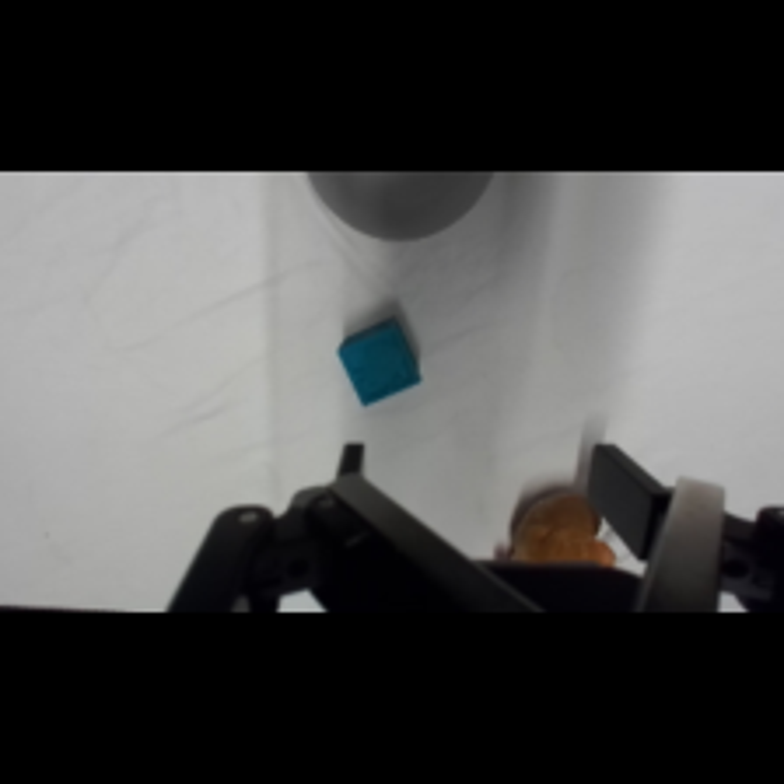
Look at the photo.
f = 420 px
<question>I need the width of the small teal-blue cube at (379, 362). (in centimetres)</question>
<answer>Approx. 6.1 centimetres</answer>
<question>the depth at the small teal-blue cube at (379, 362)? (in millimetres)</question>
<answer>Approx. 360 millimetres</answer>
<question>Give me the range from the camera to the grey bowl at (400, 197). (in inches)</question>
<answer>Approx. 14.2 inches</answer>
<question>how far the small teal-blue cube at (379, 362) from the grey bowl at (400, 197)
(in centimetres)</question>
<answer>Approx. 14.2 centimetres</answer>
